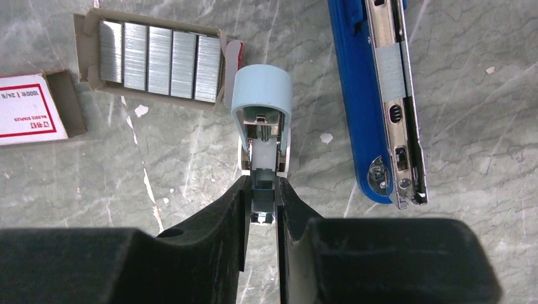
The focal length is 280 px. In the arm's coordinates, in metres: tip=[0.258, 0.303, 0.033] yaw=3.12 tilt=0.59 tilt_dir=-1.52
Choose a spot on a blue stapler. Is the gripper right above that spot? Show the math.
Blue stapler: at (367, 20)
Going straight down, the gripper lands at: (264, 180)
Gap right in the image ≈ 0.048 m
Gap up in the image ≈ 0.082 m
Image right, in the arm's axes = (cos(yaw), sin(yaw)) = (cos(3.12), sin(3.12)) = (-1.000, 0.022)
Image up, in the arm's axes = (-sin(yaw), cos(yaw)) = (-0.022, -1.000)
Move = gap right · image right + gap up · image up = 0.048 · (-1.000, 0.022) + 0.082 · (-0.022, -1.000) = (-0.050, -0.081) m
Goal = tip + move = (0.258, 0.303) + (-0.050, -0.081) = (0.208, 0.222) m
Distance to move = √((-0.050)² + (-0.081)²) = 0.095 m
Lined up (within 0.02 m)? 0.095 ≥ 0.02, so no
